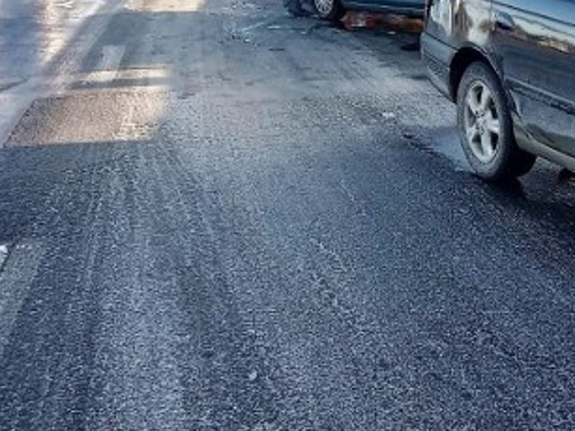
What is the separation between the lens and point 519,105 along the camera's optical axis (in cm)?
496

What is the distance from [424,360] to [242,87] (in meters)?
5.77

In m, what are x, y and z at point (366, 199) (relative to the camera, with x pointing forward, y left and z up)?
(5.24, -0.46, 0.09)

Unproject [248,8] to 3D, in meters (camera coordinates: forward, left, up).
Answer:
(15.43, 0.67, 3.54)

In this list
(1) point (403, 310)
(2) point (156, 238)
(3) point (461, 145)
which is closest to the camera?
(1) point (403, 310)

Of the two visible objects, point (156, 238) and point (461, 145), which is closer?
point (156, 238)

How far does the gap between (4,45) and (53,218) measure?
726 centimetres

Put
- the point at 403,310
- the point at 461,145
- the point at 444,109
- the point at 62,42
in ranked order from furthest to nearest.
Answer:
1. the point at 62,42
2. the point at 444,109
3. the point at 461,145
4. the point at 403,310

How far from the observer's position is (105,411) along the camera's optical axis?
3.15 meters

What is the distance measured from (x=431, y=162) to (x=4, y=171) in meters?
2.81

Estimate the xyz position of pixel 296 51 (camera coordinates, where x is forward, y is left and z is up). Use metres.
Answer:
(10.87, -0.11, 1.98)

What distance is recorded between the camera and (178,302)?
3.96 m

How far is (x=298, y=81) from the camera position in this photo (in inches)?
353

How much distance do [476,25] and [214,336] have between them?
2765 mm

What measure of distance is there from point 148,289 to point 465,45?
8.61ft

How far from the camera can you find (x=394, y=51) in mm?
10711

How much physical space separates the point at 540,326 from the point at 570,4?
1.78 m

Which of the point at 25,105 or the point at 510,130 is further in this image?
the point at 25,105

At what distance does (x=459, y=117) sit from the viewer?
579cm

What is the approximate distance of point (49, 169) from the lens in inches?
241

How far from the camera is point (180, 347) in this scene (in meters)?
3.55

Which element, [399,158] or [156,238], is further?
[399,158]

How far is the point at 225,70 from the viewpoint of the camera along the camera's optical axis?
967 centimetres
